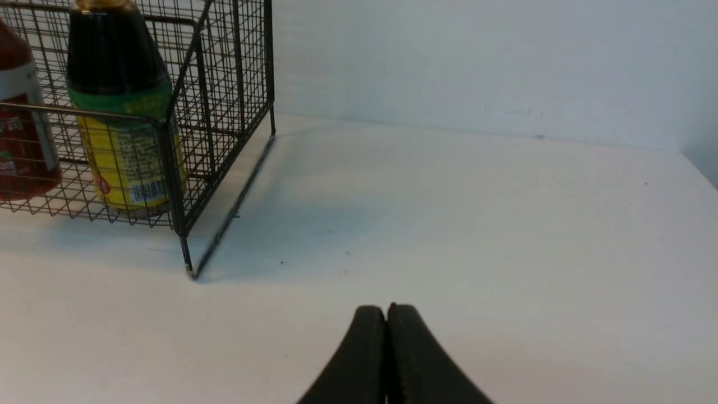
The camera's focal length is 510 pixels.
The distance between the lens and the spot at (383, 63) is 55.1 cm.
By my estimate, the spot at (595, 244) is 42.8 cm from the camera.
In this image, the depth of the spot at (113, 257) is roughly 36.4 cm.
The spot at (660, 371) has a depth from the camera of 32.1 cm.
Seen from the camera, the spot at (572, 198) lies at a depth of 48.6 cm.
Looking through the camera, the spot at (139, 263) is about 36.2 cm away.
A straight line from the spot at (383, 63) to the spot at (139, 263) would be 32.8 cm long.
Along the camera's viewing axis, the spot at (50, 140) is 33.7 cm out.
